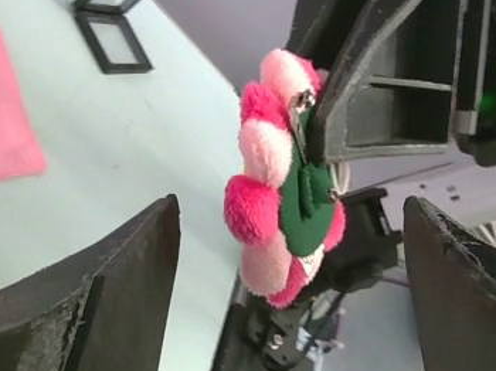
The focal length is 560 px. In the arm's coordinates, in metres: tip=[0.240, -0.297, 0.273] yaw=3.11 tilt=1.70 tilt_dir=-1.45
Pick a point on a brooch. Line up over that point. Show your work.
Brooch: pixel (281, 181)
Going straight down, the gripper lands at: (290, 211)
Gap right in the image ≈ -0.018 m
Gap up in the image ≈ -0.011 m (measured parallel to the ground, though from here the point appears above the landing spot)
Image right, in the arm's axes = (cos(yaw), sin(yaw)) = (cos(3.11), sin(3.11)) = (-1.000, 0.032)
Image up, in the arm's axes = (-sin(yaw), cos(yaw)) = (-0.032, -1.000)
Move = gap right × image right + gap up × image up = -0.018 × (-1.000, 0.032) + (-0.011) × (-0.032, -1.000) = (0.018, 0.010) m
Target = tip + move = (0.240, -0.297) + (0.018, 0.010) = (0.258, -0.287) m
Length of the move = √(0.018² + 0.010²) = 0.021 m
Lined up before moving (within 0.02 m)? 0.021 ≥ 0.02, so no
